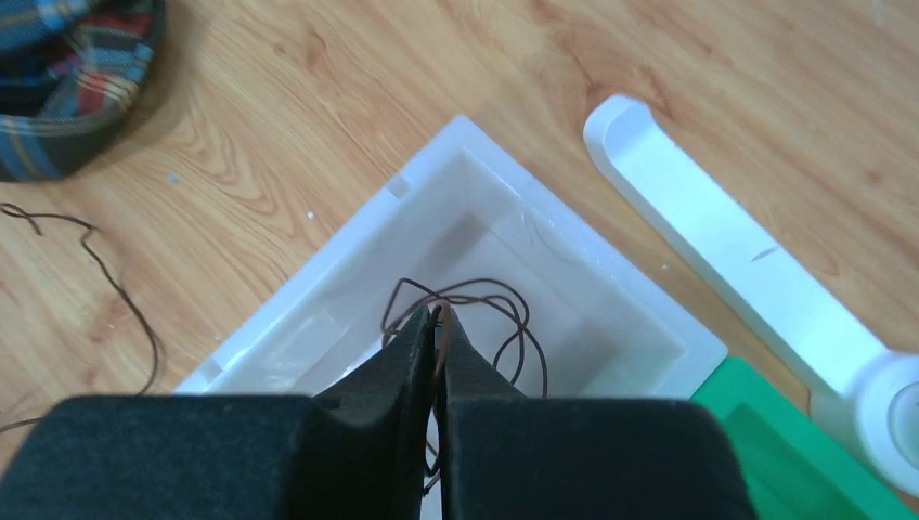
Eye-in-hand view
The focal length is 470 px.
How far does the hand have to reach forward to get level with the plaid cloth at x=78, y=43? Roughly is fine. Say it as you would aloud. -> one hundred fifty-six millimetres
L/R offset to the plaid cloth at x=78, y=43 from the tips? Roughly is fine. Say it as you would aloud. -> left one hundred eighty-nine millimetres
